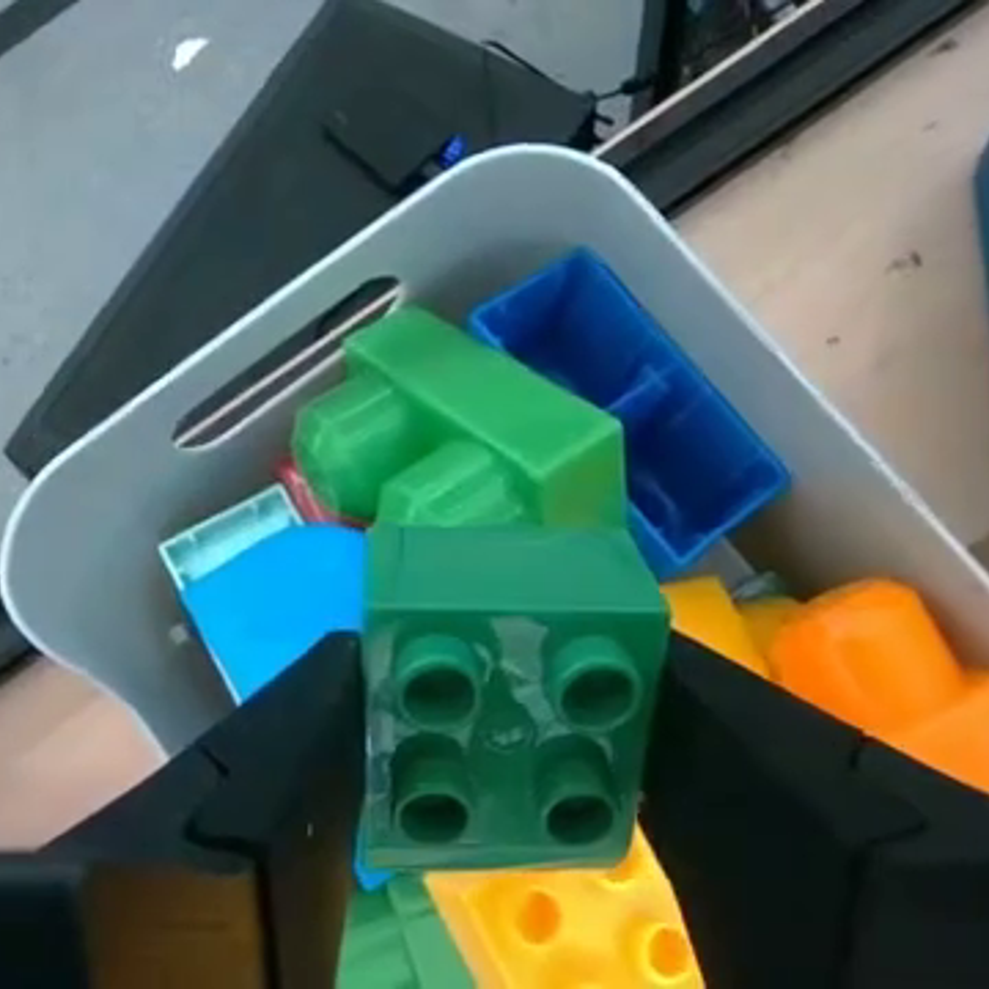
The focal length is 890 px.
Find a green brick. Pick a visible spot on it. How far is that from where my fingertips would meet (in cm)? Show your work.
Where the fingertips would meet: pixel (485, 658), depth ≈ 11.0 cm
Green brick: pixel (515, 608), depth ≈ 8.7 cm
Ahead = object depth - fingertip depth = 8.7 - 11.0 = -2.3 cm
Right of the fingertips ≈ 0.1 cm
Down from the fingertips ≈ -0.9 cm
Straight-line distance = sqrt(ahead^2 + right^2 + down^2) = sqrt((-2.3)^2 + 0.1^2 + (-0.9)^2) = 2.5 cm
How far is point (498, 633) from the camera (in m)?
0.088
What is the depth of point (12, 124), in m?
1.340
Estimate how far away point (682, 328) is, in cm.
17.0
